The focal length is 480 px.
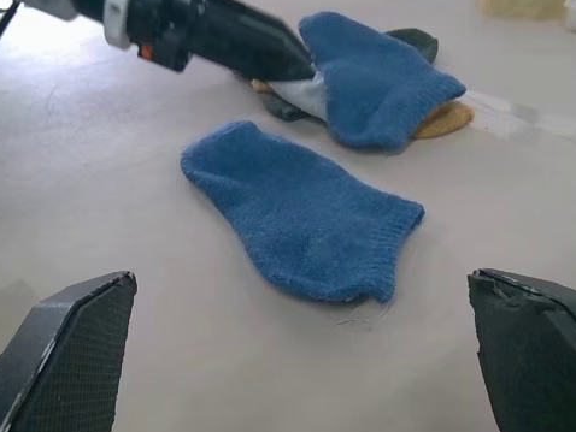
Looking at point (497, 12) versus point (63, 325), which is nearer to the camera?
point (63, 325)

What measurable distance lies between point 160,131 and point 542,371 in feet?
0.99

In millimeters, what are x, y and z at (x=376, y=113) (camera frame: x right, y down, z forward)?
(56, -65, 311)

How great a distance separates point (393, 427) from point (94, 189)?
0.21 meters

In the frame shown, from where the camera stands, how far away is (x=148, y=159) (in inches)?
11.97

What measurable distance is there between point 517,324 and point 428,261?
0.466 feet

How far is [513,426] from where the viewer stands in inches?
3.18

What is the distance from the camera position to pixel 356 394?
164 millimetres

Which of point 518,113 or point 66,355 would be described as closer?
point 66,355

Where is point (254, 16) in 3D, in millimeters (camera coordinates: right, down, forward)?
(-19, -113, 273)

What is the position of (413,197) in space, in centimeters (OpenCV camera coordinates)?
(6.9, -1.0, 26.6)

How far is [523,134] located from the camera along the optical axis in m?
0.33

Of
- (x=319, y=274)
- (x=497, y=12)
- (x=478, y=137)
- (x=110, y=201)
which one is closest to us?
(x=319, y=274)

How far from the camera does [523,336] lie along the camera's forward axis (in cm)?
8.0

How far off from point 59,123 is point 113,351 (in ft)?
1.02

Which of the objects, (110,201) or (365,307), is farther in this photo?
(110,201)

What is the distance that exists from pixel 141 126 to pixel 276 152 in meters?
0.12

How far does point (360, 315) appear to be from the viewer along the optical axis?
0.20 m

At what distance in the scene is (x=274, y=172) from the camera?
0.27m

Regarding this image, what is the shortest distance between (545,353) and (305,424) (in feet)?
0.33

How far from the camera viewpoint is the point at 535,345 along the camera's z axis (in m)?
0.08

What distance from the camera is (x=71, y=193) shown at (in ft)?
0.90

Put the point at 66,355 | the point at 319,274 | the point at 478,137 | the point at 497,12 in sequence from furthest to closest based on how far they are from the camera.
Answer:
the point at 497,12
the point at 478,137
the point at 319,274
the point at 66,355
